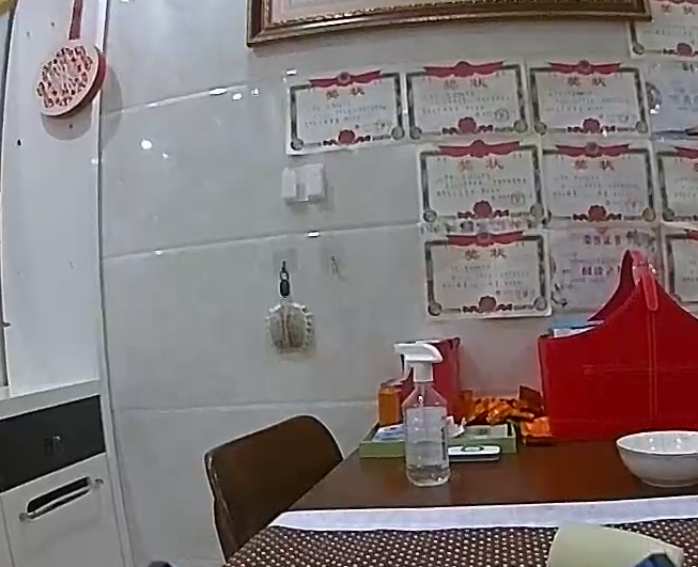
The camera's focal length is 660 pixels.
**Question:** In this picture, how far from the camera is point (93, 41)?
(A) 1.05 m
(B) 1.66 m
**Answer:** (B)

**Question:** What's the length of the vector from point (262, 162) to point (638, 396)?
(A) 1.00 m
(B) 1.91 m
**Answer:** (A)

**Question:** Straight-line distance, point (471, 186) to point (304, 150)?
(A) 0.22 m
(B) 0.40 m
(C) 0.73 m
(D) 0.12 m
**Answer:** (B)

